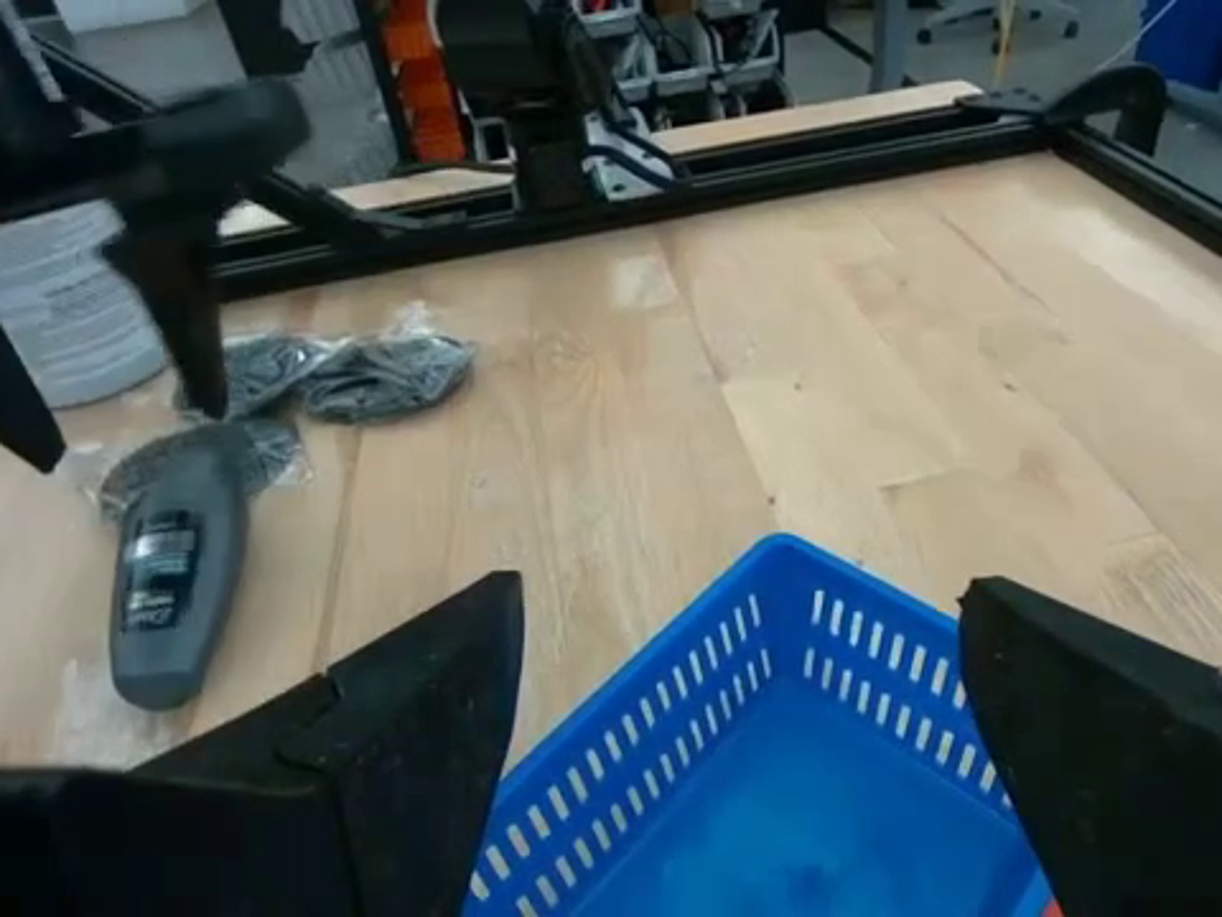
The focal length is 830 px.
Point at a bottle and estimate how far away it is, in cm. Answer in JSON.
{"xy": [171, 587], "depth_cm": 32.1}
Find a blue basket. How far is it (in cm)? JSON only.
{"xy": [780, 762], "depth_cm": 26.3}
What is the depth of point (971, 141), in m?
0.61
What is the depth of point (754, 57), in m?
2.03
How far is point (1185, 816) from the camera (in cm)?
6.6
